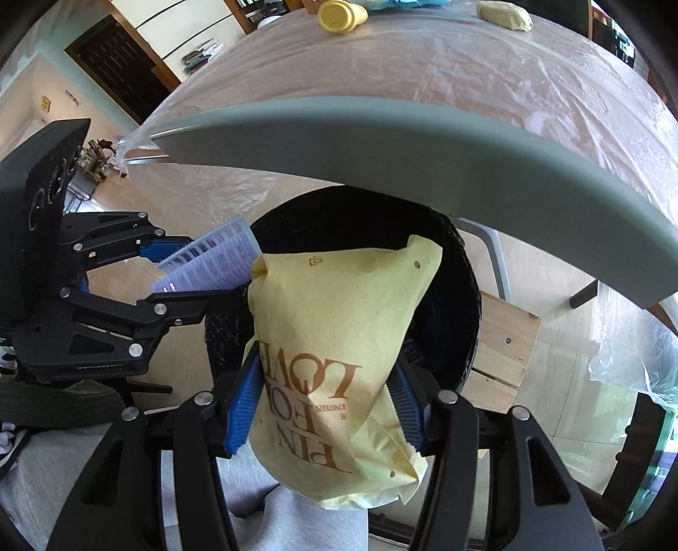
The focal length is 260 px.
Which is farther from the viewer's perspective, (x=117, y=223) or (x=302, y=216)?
(x=302, y=216)

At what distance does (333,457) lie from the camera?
0.077 m

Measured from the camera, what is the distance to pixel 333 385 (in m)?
0.080

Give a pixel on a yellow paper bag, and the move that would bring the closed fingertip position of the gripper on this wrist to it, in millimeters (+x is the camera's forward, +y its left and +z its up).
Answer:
(334, 339), offset (-46, -1, 19)

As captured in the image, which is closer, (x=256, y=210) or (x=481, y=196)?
(x=481, y=196)

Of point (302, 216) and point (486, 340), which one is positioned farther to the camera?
point (486, 340)

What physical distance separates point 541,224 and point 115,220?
23.2cm

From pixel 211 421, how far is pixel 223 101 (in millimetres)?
198

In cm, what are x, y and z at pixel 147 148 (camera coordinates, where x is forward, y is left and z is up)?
(17.6, 16.8, 12.8)

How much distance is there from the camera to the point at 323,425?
0.251 feet

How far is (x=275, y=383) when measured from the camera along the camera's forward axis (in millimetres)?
91

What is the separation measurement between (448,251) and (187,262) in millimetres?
171

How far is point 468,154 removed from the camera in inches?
2.38

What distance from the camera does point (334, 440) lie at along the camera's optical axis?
0.076m

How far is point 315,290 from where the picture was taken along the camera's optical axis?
9.3 cm

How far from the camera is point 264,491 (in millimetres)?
233

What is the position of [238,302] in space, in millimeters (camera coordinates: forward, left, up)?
(147, 52, -10)

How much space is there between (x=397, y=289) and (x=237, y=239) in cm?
9.0
